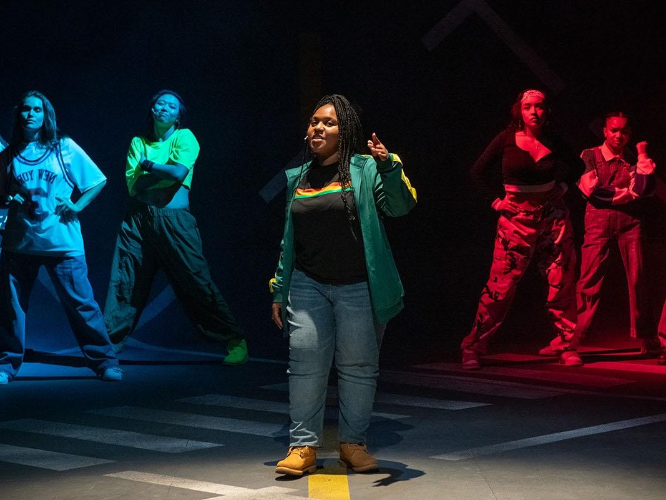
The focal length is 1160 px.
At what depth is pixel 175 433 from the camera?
272 inches

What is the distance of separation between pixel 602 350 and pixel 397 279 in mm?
5535

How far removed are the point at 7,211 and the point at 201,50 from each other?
3.43 metres

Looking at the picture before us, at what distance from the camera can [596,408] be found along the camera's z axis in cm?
754

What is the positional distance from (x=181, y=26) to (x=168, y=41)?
8.4 inches

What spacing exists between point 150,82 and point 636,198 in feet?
17.5

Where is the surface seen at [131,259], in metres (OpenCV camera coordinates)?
(-1.79, 0.08, 10.34)

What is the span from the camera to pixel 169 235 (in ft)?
33.3

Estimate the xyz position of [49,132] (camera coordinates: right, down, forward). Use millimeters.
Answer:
(-2250, -934, 9234)

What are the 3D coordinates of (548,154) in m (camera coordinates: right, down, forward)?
(1.74, -0.77, 9.39)

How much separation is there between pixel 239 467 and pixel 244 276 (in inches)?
277

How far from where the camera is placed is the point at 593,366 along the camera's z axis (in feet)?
31.8

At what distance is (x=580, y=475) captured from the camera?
18.1 feet

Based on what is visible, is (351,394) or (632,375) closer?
(351,394)

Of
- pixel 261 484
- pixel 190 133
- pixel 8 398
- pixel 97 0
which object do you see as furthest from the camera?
pixel 97 0

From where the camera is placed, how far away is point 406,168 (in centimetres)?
1317

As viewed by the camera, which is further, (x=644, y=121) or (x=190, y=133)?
(x=644, y=121)

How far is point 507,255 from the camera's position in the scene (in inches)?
376

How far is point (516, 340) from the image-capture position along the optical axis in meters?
11.7

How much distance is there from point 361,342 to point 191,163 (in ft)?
14.8

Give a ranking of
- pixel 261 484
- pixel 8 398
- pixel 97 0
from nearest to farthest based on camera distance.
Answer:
pixel 261 484 < pixel 8 398 < pixel 97 0

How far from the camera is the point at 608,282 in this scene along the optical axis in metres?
13.5

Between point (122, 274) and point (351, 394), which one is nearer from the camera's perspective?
point (351, 394)
